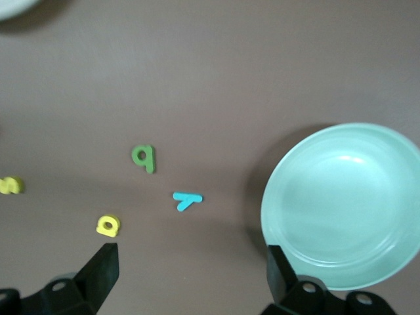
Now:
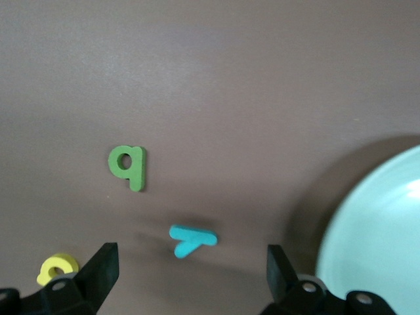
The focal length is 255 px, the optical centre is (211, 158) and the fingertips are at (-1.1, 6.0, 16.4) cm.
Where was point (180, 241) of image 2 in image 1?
[180, 201]
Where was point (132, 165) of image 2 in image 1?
[146, 157]
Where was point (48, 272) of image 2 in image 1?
[102, 225]
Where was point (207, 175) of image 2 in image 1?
[193, 159]
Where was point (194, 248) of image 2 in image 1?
[189, 204]
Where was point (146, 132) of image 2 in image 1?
[153, 136]
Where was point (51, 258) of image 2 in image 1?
[103, 216]
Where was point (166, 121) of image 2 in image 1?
[165, 128]
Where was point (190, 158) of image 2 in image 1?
[182, 150]
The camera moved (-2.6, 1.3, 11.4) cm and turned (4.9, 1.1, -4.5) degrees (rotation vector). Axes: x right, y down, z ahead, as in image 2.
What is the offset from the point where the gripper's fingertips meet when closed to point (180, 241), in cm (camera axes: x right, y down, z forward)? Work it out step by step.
In image 1: (180, 201)
Lens distortion: small
With the camera's turn undone = (180, 201) rotated by (-4.9, -1.1, 4.5) degrees = (170, 221)
Disparity in y = 221 - 241 = -20 px
Pixels from centre = 221 - 158 = 63 px
Depth = (focal length * move down - pixels from centre * move ahead) / disparity = (255 * 1.3 - 63 * 11.4) / (-20) = (331.5 - 718.2) / (-20) = -386.7 / (-20) = 19.3 cm
Right of the camera = (x - centre x) * depth / focal length = (180 - 211) * 19.3 / 255 = -2.3 cm
Down from the camera = (y - centre y) * depth / focal length = (241 - 158) * 19.3 / 255 = 6.3 cm
From the fingertips = (right, down, depth) - fingertips = (-2.3, 6.3, 19.3) - (-1.1, 6.0, 16.4) = (-1.2, 0.3, 2.9) cm
If I closed now, would that point be between the fingertips? no
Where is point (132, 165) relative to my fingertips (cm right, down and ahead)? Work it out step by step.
In image 1: (146, 157)
Lens distortion: small
With the camera's turn undone = (146, 157) rotated by (-4.9, -1.1, 4.5) degrees = (140, 174)
Disparity in y = 174 - 165 = 9 px, too small to triangulate
Depth by eye: about 18.2 cm
Right of the camera = (x - centre x) * depth / focal length = (132 - 211) * 18.2 / 255 = -5.6 cm
Down from the camera = (y - centre y) * depth / focal length = (165 - 158) * 18.2 / 255 = 0.5 cm
From the fingertips = (right, down, depth) - fingertips = (-5.6, 0.5, 18.2) - (-1.1, 6.0, 16.4) = (-4.5, -5.5, 1.8) cm
If I closed now, would that point be between the fingertips? no
